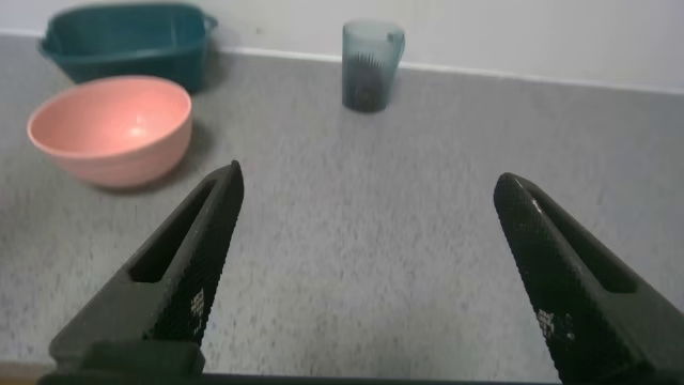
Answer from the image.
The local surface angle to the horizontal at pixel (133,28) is 76 degrees.
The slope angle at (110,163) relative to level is 73 degrees.
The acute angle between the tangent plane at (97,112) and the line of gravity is 24 degrees.
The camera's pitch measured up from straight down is 47 degrees.
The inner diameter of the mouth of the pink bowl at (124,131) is 5.5 inches.
